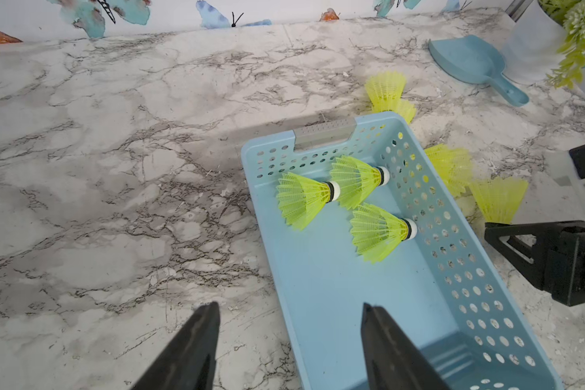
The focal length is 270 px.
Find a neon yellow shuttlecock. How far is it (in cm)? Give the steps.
Pixel: (381, 230)
Opposite edges: (369, 260), (388, 213)
Span in pixels = √((388 − 369)² + (260 − 213)²) = 51 px
True span ≈ 5.9 cm
Depth = focal length × true span / span in pixels = 270 × 5.9 / 51 = 31.2 cm
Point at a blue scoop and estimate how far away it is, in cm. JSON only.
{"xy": [468, 57], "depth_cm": 54.1}
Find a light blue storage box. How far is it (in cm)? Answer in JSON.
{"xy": [436, 283], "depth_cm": 32.6}
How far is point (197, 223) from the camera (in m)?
0.320
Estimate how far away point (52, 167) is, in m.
0.327
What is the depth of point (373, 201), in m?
0.365
